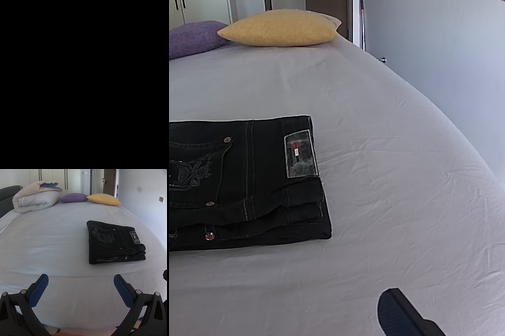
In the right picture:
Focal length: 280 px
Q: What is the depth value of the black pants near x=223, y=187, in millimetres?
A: About 291 millimetres from the camera.
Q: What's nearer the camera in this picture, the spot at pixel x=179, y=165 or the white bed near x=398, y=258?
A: The nearer one is the white bed near x=398, y=258.
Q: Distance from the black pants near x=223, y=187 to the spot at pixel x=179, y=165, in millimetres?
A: My estimate is 82 millimetres.
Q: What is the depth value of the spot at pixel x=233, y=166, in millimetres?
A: Close to 320 millimetres.
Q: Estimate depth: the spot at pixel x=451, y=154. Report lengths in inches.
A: That's 16.0 inches.
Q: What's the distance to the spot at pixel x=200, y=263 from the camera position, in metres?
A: About 0.234 metres from the camera.
